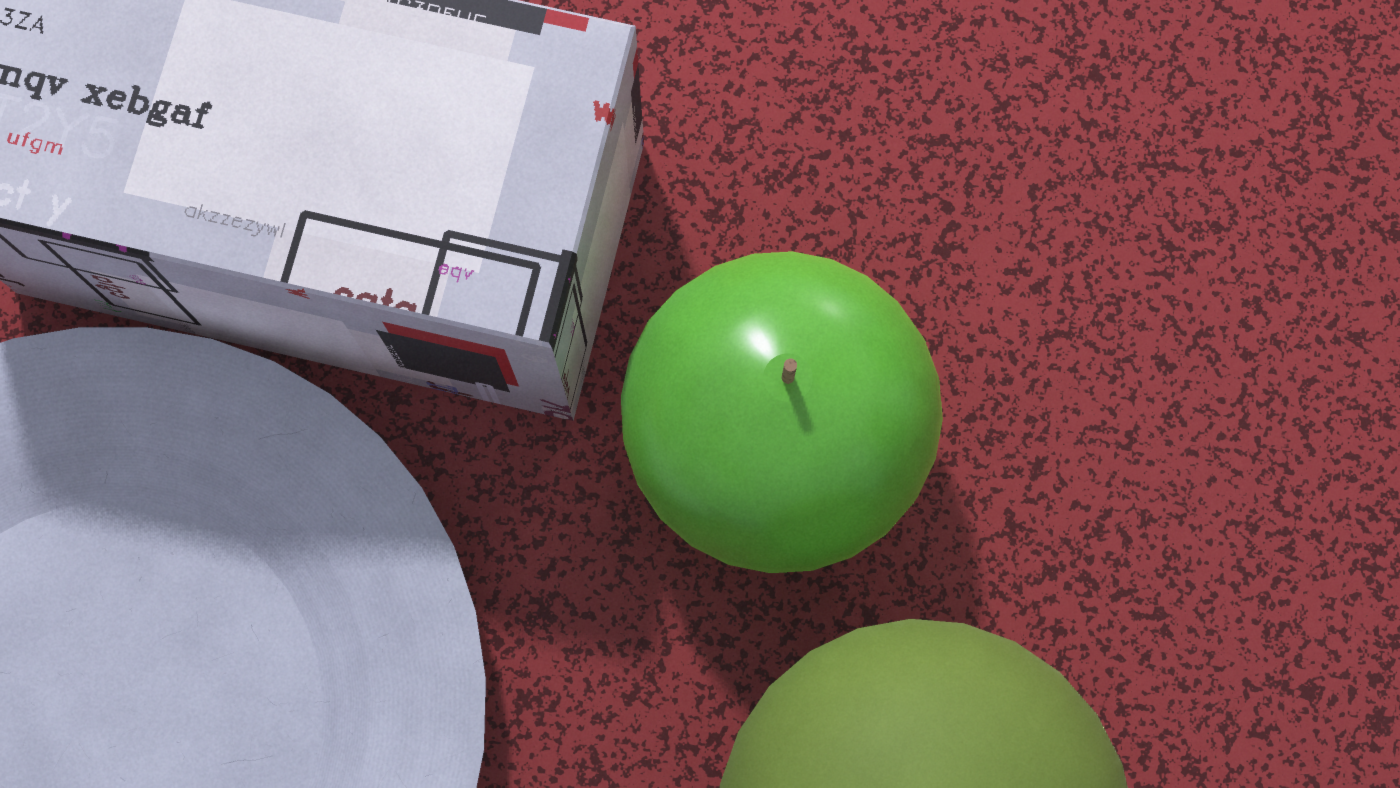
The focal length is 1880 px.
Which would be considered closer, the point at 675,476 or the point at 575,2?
the point at 675,476

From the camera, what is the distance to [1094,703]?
0.411m

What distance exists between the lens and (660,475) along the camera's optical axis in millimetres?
376

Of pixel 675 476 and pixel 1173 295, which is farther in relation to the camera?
pixel 1173 295

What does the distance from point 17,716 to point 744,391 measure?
0.176 m

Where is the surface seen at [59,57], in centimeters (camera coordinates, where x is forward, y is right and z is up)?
(37.3, -12.7, 6.7)

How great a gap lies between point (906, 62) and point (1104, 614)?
5.39 inches

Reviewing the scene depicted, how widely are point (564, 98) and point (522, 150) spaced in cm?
1.4

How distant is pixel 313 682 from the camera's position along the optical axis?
1.338 feet

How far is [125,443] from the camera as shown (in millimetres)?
414

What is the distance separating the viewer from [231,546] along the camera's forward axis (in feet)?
1.360

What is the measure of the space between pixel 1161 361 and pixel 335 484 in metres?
0.188

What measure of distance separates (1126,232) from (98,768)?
0.259 meters

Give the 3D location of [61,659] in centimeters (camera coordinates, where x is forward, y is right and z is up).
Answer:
(40.9, -13.9, -5.8)

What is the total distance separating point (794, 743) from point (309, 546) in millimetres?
125

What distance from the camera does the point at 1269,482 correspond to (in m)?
0.423

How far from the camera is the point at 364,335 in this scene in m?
0.388

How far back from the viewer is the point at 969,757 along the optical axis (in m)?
0.336

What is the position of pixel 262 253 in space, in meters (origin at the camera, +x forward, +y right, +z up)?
(0.364, -0.085, 0.027)

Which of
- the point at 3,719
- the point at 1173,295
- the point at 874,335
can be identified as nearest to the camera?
the point at 874,335

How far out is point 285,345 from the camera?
417 millimetres

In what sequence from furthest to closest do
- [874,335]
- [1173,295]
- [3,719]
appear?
[1173,295] → [3,719] → [874,335]
